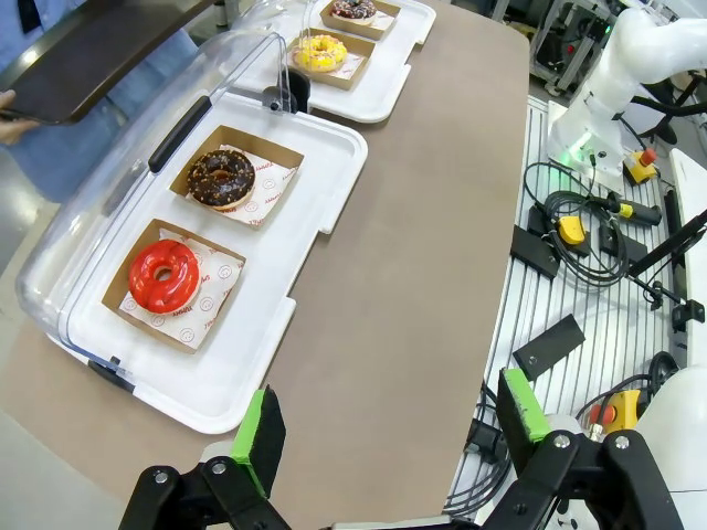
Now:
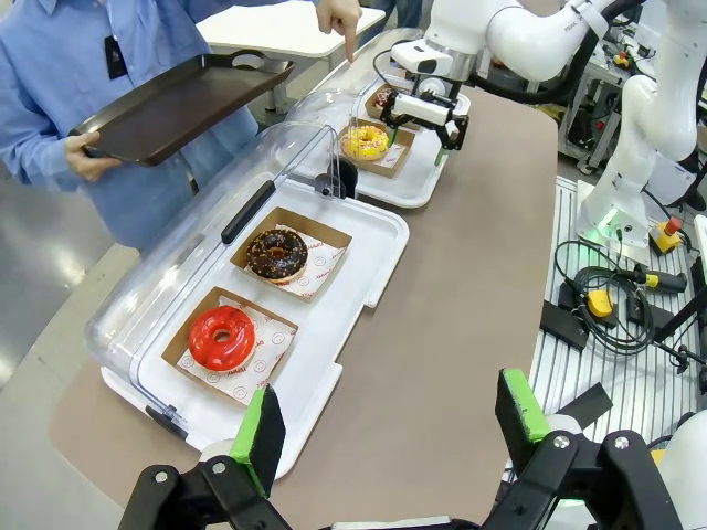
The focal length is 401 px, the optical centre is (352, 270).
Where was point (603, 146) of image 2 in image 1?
[573, 69]
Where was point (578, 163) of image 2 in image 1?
[546, 85]
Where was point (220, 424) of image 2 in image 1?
[168, 372]
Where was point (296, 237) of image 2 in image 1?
[242, 158]
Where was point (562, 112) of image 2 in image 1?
[531, 32]
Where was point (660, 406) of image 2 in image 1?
[632, 342]
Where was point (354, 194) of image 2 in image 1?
[306, 109]
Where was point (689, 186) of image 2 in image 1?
[662, 118]
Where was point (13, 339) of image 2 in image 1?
out of view
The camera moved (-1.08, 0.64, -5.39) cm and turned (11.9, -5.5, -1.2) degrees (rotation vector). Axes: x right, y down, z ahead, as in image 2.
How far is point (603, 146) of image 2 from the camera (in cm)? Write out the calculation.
In image 1: (573, 69)
Lens distortion: too large to triangulate
Depth ~ 212.8 cm
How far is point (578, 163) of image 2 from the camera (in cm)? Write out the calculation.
In image 1: (546, 85)
Lens distortion: too large to triangulate
Depth ~ 228.1 cm
